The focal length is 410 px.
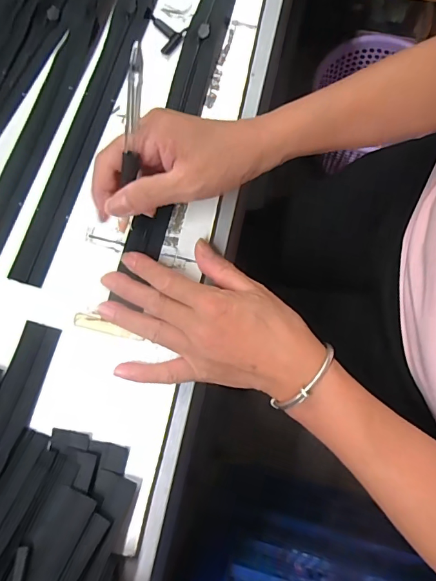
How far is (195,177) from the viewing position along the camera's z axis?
27.8 centimetres

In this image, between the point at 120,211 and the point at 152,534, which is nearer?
the point at 120,211

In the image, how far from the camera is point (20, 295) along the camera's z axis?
0.35 m

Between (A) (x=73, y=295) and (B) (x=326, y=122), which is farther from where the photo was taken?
(A) (x=73, y=295)

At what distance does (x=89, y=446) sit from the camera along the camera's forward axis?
32.6 cm

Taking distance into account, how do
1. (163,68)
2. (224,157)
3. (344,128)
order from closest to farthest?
(224,157) < (344,128) < (163,68)

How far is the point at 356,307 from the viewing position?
500 mm

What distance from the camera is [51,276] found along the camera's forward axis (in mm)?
349

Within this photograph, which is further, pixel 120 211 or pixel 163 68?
pixel 163 68

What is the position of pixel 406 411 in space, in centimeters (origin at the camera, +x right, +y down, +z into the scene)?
(19.1, 12.2, 42.5)

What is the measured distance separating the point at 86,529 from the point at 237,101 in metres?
0.35

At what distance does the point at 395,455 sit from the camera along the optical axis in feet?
0.97

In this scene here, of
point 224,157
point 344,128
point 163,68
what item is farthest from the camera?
point 163,68

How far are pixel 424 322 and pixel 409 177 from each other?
0.656 feet

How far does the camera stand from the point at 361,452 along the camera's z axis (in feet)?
0.98

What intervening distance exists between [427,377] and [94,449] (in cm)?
27.2

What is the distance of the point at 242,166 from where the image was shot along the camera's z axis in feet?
0.95

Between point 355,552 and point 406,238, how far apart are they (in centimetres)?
55.3

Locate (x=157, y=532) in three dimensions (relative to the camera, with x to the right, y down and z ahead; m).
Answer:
(-0.046, 0.182, 0.329)

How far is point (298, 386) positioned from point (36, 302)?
0.718ft

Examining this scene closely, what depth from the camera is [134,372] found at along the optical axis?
32.0 cm

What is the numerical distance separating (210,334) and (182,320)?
0.084 ft

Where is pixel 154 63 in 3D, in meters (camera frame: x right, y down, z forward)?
(-0.058, -0.209, 0.367)
